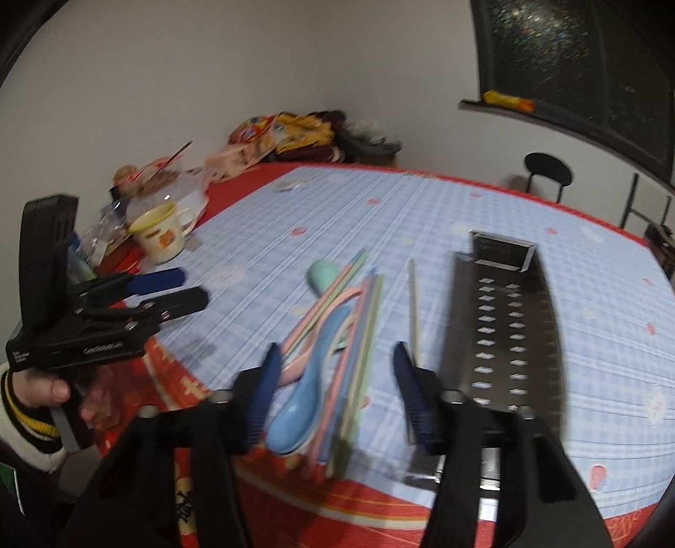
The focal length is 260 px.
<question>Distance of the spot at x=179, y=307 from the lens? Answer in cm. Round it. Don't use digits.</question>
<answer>sixteen centimetres</answer>
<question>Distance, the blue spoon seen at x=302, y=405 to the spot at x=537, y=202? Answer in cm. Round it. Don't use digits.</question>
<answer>sixty-two centimetres</answer>
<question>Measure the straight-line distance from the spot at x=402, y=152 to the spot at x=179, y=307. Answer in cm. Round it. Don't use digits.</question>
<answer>one hundred thirty-five centimetres</answer>
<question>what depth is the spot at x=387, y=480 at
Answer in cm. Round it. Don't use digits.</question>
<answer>fourteen centimetres</answer>
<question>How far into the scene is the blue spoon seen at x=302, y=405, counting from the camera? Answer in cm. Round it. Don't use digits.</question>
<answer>eighteen centimetres</answer>
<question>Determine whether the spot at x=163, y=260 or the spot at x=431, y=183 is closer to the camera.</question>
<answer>the spot at x=163, y=260</answer>
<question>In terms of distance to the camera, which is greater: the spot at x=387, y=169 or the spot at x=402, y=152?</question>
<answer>the spot at x=402, y=152</answer>
